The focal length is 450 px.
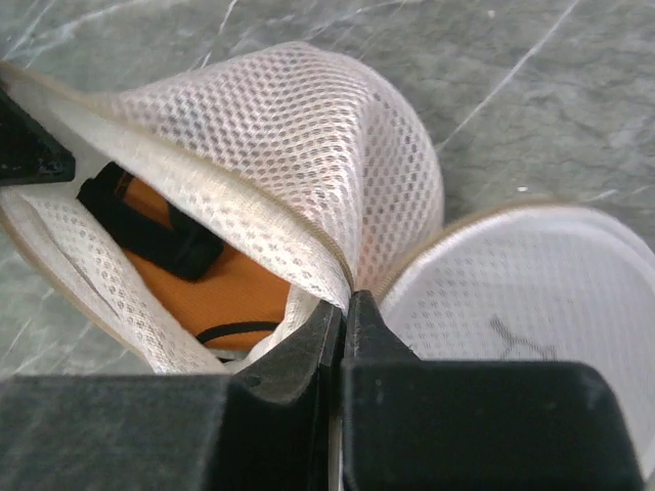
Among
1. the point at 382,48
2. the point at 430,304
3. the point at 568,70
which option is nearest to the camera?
the point at 430,304

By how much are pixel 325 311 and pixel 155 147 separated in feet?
0.300

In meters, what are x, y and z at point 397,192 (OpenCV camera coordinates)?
(0.031, -0.023, 0.192)

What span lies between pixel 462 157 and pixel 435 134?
20 millimetres

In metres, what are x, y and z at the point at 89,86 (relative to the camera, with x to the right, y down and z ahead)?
(-0.158, -0.106, 0.309)

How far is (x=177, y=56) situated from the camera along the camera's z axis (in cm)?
29.7

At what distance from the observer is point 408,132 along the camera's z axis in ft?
0.647

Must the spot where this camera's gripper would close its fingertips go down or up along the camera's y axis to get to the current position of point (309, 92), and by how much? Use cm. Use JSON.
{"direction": "up", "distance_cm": 8.3}

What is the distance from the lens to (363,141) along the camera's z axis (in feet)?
0.599

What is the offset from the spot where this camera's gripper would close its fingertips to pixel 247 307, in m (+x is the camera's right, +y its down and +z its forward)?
(-0.044, 0.010, 0.058)

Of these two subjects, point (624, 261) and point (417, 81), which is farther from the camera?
point (417, 81)

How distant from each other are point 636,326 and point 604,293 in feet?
0.071

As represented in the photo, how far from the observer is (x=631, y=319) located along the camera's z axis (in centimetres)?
18.6

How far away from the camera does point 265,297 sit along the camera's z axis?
0.207 m

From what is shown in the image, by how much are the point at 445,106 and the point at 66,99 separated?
181 mm

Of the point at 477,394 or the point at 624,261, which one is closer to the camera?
the point at 477,394

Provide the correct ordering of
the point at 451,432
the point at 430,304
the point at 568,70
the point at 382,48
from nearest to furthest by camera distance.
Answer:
the point at 451,432 < the point at 430,304 < the point at 568,70 < the point at 382,48

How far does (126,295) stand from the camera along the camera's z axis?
0.193m

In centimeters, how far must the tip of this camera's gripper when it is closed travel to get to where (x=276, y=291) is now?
6.5

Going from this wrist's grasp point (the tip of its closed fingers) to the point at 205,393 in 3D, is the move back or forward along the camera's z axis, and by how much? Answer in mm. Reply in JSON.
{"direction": "back", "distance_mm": 115}

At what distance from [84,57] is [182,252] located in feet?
0.646

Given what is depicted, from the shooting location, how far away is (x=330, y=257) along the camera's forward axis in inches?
5.57

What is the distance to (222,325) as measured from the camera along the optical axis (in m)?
0.208

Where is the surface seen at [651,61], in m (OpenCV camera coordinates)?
(0.174, -0.099, 0.222)

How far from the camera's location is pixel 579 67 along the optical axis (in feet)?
0.757

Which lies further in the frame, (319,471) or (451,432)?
(319,471)

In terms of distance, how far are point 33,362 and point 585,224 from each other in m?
0.313
